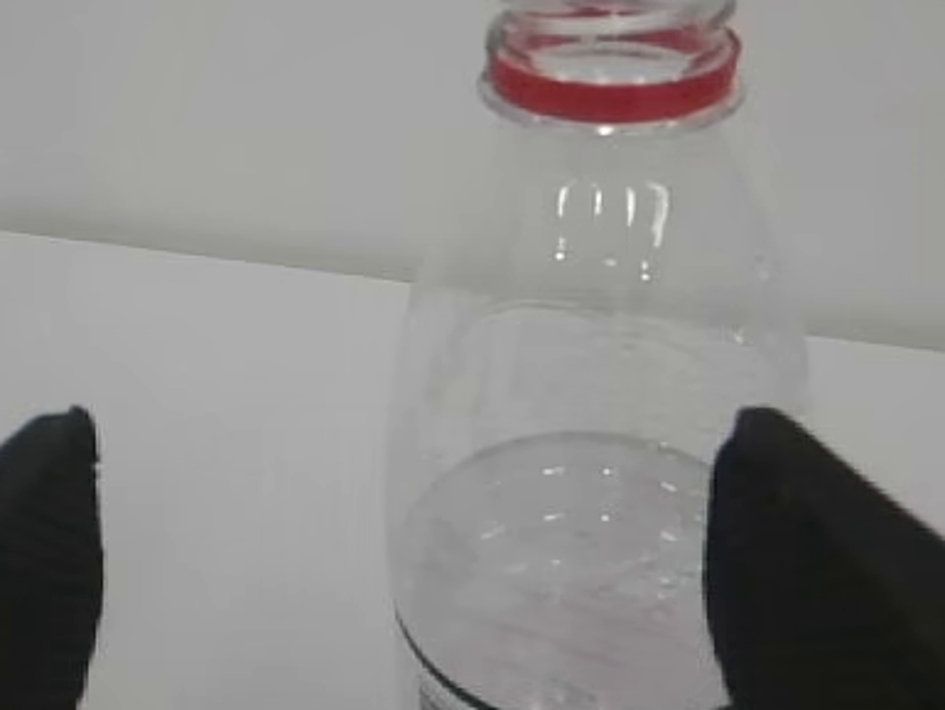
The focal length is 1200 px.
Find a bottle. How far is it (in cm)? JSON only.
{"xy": [536, 603], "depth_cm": 17.0}
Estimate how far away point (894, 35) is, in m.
0.401
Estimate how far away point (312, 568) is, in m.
0.353
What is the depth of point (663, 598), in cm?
16.7
